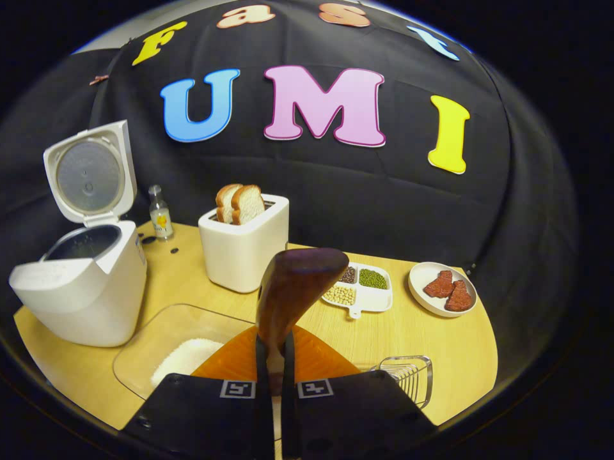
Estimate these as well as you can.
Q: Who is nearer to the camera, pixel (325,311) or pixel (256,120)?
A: pixel (325,311)
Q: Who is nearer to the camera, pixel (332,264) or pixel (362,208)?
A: pixel (332,264)
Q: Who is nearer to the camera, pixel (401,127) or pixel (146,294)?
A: pixel (146,294)
